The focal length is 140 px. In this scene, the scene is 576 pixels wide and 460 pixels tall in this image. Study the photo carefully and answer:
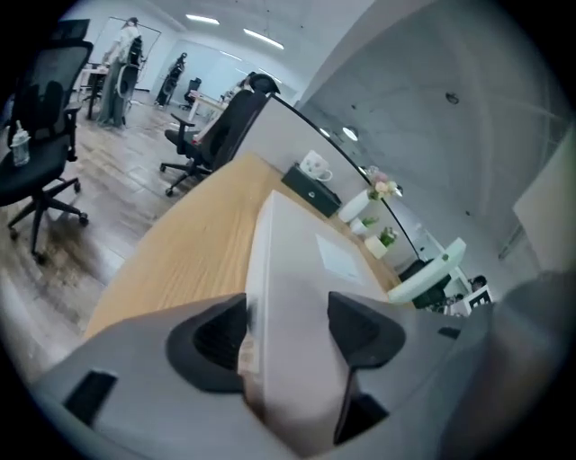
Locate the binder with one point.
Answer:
(297, 260)

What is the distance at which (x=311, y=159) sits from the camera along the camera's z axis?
471 millimetres

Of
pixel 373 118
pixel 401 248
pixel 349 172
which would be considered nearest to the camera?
pixel 349 172

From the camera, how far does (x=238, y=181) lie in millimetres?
299

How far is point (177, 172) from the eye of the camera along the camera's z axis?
1153 mm

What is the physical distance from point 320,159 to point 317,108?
5.47 m

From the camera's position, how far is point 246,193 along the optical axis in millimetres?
284

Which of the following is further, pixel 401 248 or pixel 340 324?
pixel 401 248

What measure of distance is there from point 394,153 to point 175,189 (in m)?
5.75

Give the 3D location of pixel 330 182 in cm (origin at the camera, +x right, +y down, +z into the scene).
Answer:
(19.8, -21.8, 61.8)

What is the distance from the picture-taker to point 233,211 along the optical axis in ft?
0.73

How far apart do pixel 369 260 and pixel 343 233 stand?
0.571ft

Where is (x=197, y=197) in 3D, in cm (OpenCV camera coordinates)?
(-14.7, -4.9, 18.9)

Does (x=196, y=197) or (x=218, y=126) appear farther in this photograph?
(x=218, y=126)

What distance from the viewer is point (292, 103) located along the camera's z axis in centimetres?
352.3

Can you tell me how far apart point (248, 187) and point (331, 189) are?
0.46m

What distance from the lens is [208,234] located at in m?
0.16

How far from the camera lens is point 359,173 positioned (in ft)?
1.96
